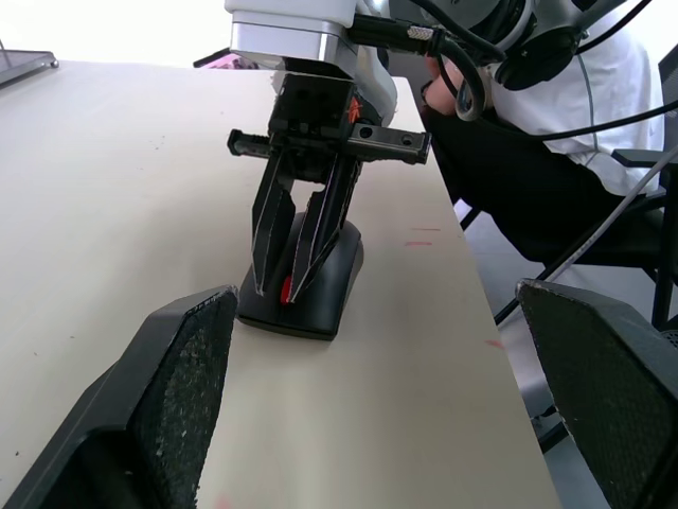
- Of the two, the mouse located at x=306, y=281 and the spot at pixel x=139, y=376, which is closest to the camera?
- The spot at pixel x=139, y=376
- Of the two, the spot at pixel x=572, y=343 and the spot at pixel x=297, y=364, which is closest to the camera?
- The spot at pixel x=572, y=343
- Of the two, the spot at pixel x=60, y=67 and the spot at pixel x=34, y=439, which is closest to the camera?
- The spot at pixel x=34, y=439
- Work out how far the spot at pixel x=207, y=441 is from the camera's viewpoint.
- 3.2 in
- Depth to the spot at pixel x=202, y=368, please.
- 3.1 in
